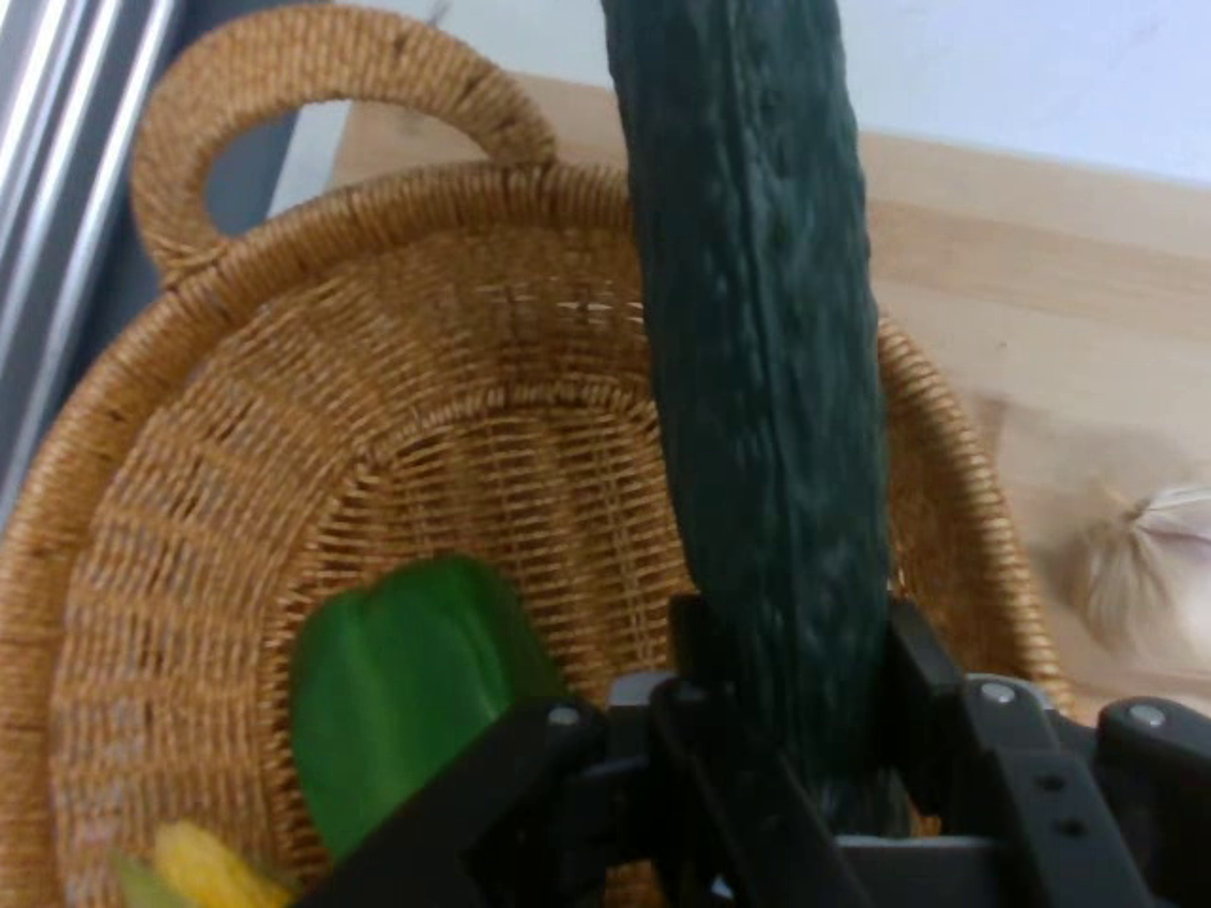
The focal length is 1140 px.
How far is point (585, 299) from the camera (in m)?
0.32
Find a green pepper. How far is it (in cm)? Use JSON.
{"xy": [402, 691], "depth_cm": 28.0}
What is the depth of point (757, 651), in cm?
15.5
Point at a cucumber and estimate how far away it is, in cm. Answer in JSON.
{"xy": [767, 379], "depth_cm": 14.6}
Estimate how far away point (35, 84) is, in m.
0.36
